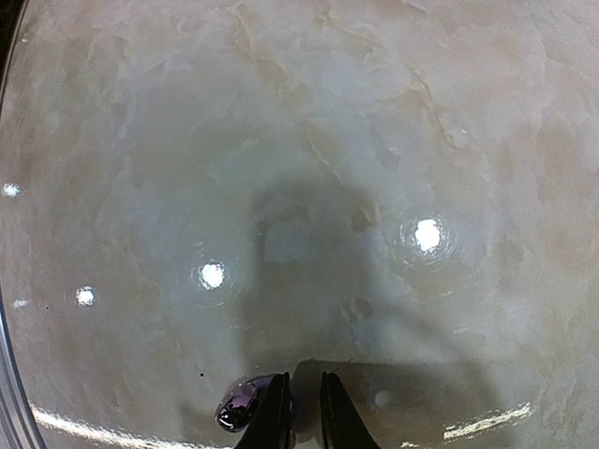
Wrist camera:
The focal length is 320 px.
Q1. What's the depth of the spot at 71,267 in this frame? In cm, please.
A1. 12.4

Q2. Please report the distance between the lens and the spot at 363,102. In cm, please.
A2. 9.8

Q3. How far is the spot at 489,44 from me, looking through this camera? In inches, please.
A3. 3.5

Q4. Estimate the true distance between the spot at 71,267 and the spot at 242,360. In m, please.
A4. 0.095

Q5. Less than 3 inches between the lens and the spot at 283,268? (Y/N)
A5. N

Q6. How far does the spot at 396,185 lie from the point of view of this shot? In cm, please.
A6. 9.5

